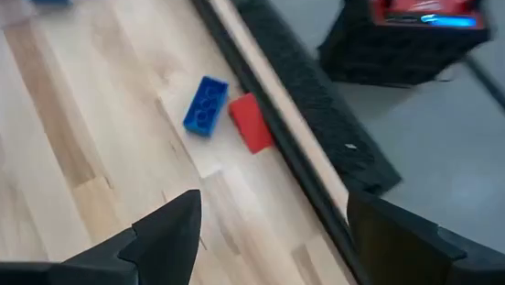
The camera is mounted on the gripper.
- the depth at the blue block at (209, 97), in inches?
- 13.3 in
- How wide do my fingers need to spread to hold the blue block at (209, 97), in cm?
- 3.2 cm
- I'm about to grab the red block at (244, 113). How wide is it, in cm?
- 3.0 cm
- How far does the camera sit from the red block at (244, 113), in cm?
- 33.7 cm
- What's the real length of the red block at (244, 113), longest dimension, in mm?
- 63 mm
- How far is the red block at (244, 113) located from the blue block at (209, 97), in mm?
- 44 mm
